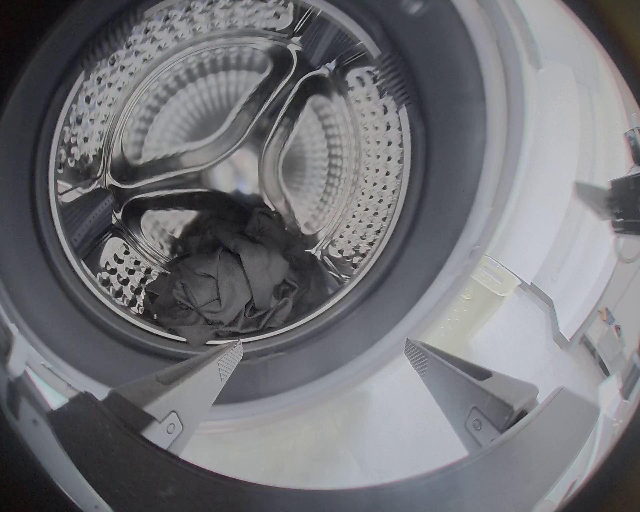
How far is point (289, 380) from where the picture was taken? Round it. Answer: 15 cm
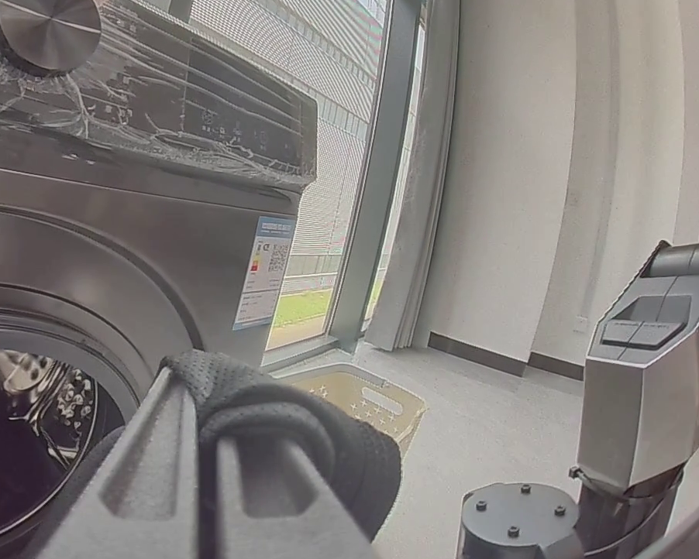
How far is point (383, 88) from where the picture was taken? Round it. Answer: 200 cm
